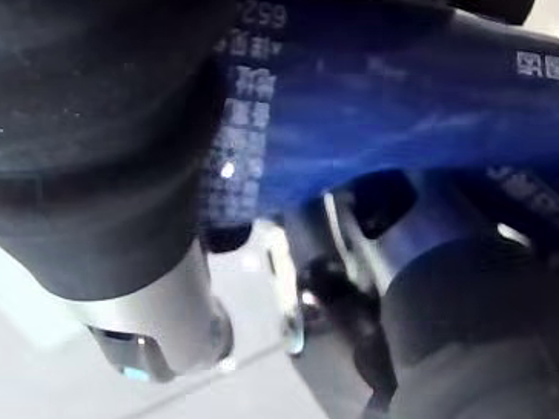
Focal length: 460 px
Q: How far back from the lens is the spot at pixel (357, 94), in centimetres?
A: That's 7.6 centimetres.
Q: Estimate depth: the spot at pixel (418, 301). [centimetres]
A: Approximately 9.4 centimetres.
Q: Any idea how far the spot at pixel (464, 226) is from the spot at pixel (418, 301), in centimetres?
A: They're about 1.9 centimetres apart.
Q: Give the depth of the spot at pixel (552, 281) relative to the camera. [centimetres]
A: 9.0 centimetres from the camera.
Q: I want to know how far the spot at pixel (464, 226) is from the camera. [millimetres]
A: The camera is 99 millimetres from the spot at pixel (464, 226).
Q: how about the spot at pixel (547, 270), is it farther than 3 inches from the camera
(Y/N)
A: Y
